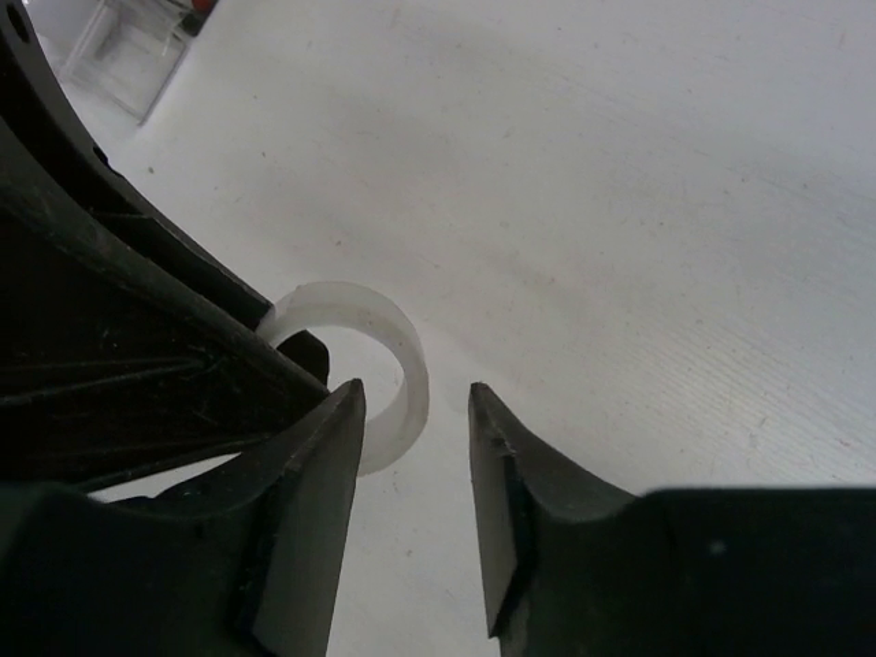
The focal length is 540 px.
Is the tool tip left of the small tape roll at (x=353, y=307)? Nope.
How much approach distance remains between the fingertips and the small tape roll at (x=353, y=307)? About 18 mm.
